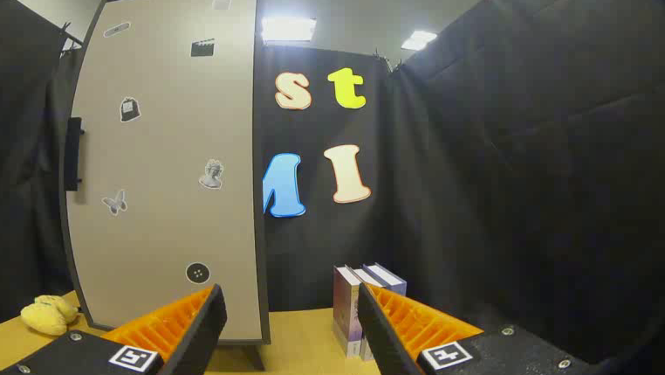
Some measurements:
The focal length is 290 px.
From where this photo was taken, how far away is the upright door handle at (x=74, y=154) (inches)?

14.9 inches.

From where this photo was taken, how far away is the cabinet at (x=167, y=165) (inches)?

16.9 inches.

From where this photo was taken, how far away is the surface at (x=400, y=248) (inches)?

47.6 inches.

From where this photo was taken, how far away is the surface at (x=131, y=0) (inches)?

14.5 inches.

From where this photo was taken, how far away is the surface at (x=308, y=235) (inches)?

51.7 inches.

From where this photo was taken, how far away is the surface at (x=72, y=68) (inches)?

37.3 inches.

